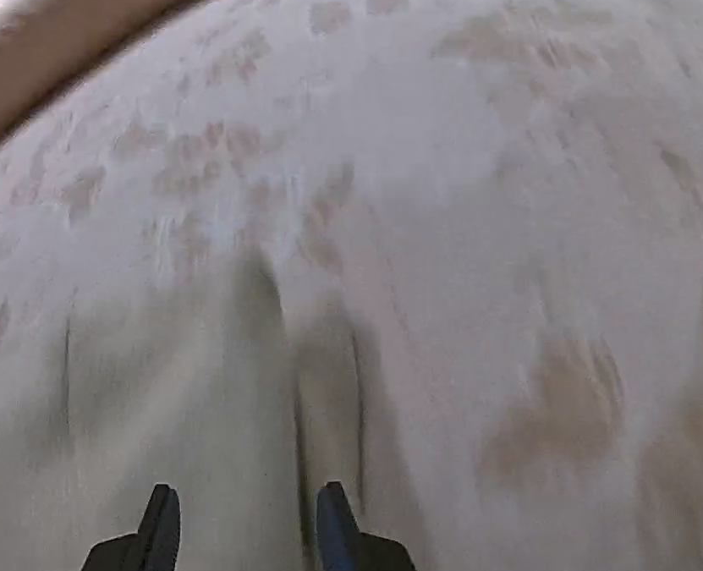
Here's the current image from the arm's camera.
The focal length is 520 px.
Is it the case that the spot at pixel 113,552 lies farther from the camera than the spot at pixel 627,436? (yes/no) no
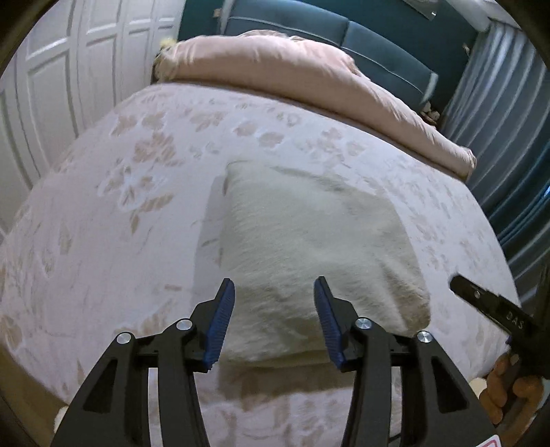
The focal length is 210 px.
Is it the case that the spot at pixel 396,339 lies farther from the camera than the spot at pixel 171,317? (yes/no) no
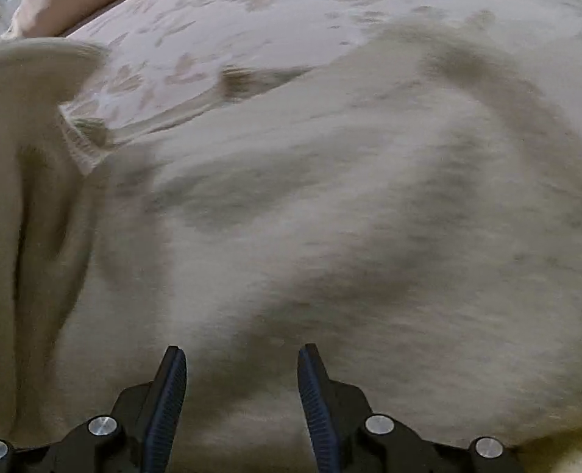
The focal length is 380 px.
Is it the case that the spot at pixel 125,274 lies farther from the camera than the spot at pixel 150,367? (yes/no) yes
